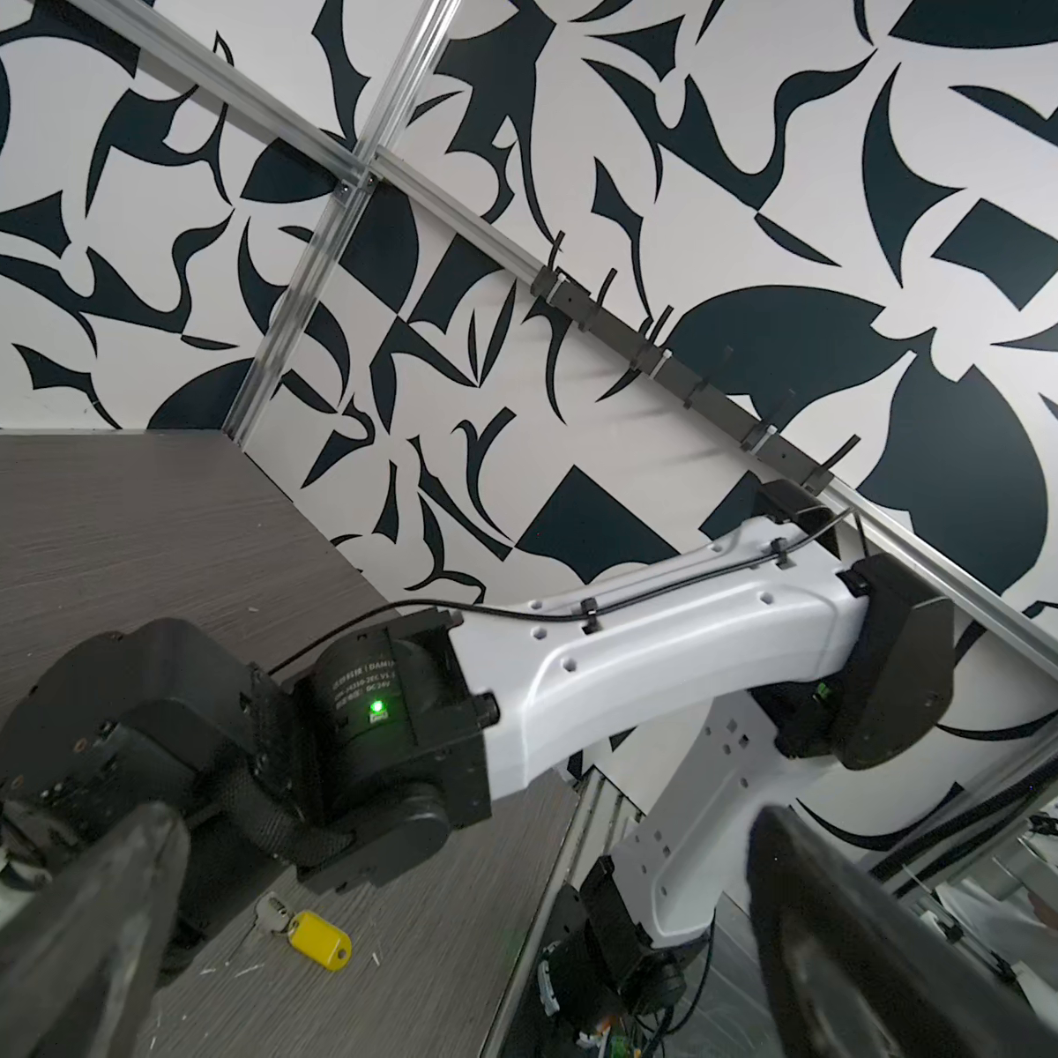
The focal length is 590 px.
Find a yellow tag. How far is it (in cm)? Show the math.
Pixel: (318, 938)
Endpoints: (291, 921), (348, 959)
Apparent size = √((348 − 291)² + (959 − 921)²) = 69 px
Physical size ≈ 5.0 cm
Distance = focal length × physical size ÷ apparent size = 590 × 5.0 ÷ 69 = 42.8 cm
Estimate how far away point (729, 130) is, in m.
0.66
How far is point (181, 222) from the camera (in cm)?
69.4
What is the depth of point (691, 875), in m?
0.39
